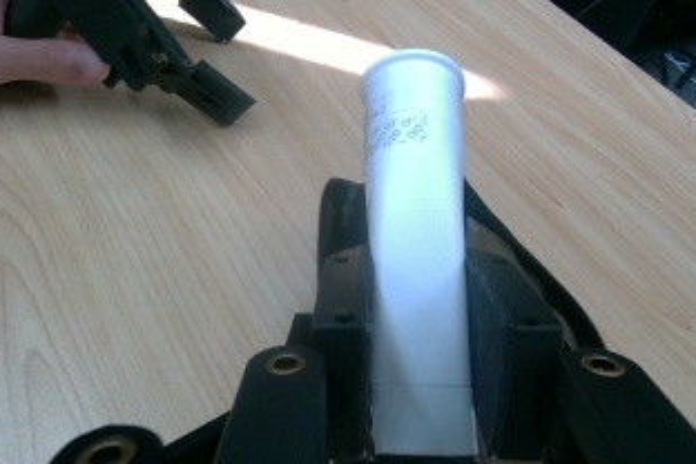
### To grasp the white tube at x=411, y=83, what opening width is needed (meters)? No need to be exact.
about 0.02 m

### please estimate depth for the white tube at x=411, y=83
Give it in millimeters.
about 123 mm

